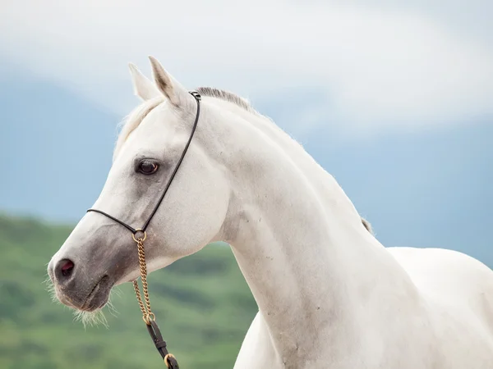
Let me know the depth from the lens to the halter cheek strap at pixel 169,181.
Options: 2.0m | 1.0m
2.0m
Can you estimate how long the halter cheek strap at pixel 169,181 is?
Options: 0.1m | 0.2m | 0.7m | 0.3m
0.3m
